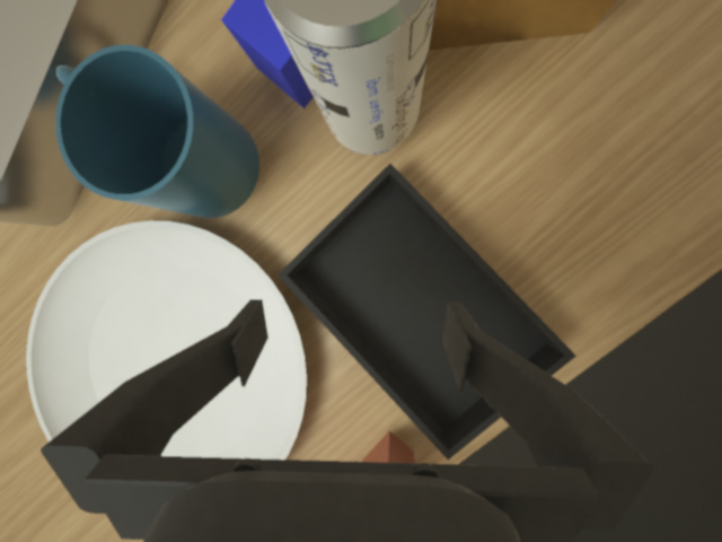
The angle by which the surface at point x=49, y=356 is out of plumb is 56°.
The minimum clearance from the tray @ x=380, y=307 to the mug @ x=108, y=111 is 6.3 centimeters.
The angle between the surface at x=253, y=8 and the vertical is 90°.
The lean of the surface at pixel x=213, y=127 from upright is 0°.
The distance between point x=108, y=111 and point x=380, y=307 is 21.3 centimeters.
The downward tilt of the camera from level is 83°.
